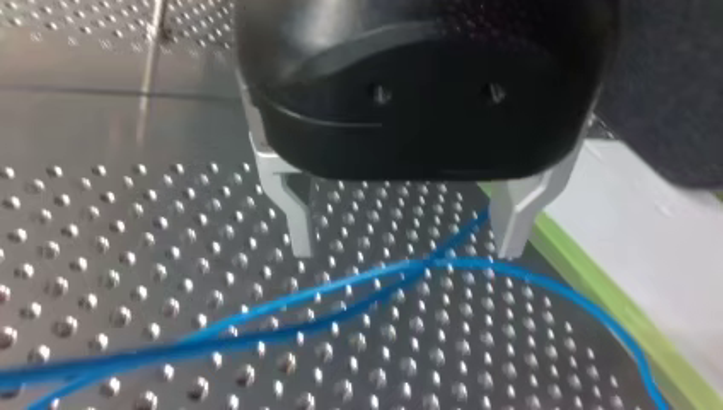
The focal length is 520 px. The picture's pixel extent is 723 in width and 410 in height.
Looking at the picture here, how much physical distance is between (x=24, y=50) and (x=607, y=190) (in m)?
0.50

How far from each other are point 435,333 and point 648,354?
0.554 feet

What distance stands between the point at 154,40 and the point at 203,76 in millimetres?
47

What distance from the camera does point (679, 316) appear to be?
40.2cm

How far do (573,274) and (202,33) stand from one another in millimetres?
340

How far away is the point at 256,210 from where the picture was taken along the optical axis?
0.966 ft

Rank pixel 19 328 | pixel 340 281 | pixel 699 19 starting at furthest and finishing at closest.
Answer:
pixel 699 19 → pixel 340 281 → pixel 19 328

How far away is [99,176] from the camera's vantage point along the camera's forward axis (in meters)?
0.27

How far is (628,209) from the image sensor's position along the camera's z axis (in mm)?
508

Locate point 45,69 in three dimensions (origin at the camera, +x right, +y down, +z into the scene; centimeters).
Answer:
(-19.0, -9.0, 30.7)

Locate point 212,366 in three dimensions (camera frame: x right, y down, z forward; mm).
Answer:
(-65, 61, 218)

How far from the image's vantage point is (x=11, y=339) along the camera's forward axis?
0.19 metres

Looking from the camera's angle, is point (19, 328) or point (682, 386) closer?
point (19, 328)

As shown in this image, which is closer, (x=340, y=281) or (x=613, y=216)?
(x=340, y=281)

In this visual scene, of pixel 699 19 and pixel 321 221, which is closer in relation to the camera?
pixel 321 221

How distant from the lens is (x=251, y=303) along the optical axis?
24.8cm

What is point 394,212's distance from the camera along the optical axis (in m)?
0.35

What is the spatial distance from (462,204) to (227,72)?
0.20 m

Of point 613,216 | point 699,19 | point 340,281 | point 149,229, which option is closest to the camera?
point 149,229

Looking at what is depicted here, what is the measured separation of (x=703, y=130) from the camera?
1.902ft

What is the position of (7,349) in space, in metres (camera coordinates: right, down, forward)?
(-0.132, 0.047, 0.189)

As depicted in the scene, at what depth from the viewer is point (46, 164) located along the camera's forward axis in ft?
0.84

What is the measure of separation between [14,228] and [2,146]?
56 millimetres
